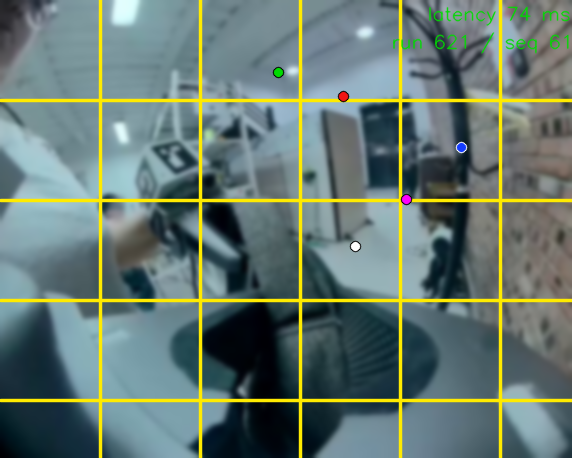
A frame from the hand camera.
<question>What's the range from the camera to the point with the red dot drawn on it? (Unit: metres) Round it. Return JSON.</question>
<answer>{"value_m": 4.2}</answer>
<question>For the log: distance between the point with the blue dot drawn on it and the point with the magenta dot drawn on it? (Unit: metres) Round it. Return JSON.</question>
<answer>{"value_m": 4.0}</answer>
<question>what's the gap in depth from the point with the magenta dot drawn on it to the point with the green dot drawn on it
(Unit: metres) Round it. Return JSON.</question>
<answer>{"value_m": 1.0}</answer>
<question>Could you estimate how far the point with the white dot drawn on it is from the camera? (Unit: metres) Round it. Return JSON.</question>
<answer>{"value_m": 2.2}</answer>
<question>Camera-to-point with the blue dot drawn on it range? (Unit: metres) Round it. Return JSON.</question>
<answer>{"value_m": 0.3}</answer>
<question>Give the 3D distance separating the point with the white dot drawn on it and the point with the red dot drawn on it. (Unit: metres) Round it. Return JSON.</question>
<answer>{"value_m": 5.0}</answer>
